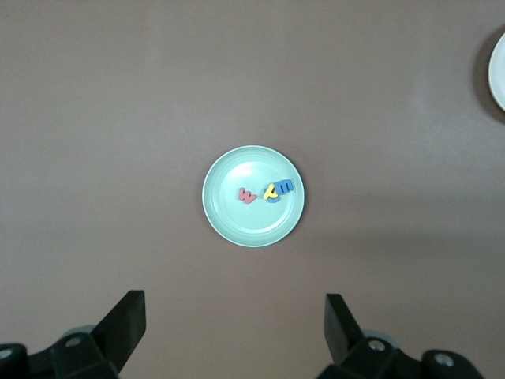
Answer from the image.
<question>Distance from the end of the fingers to the yellow curved letter at (270, 190), please. I need it in cm. Digits only.</question>
<answer>44.2</answer>
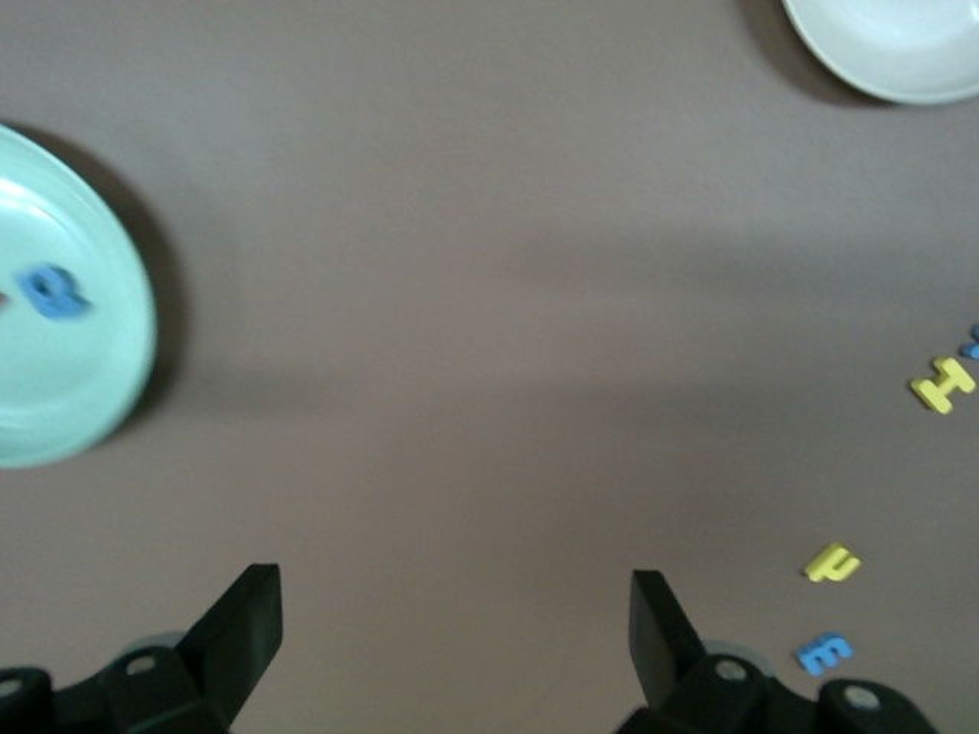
<question>Distance from the end of the fingers to the green plate at (69, 383), please. I need it in cm. Digits only.</question>
<answer>32.0</answer>
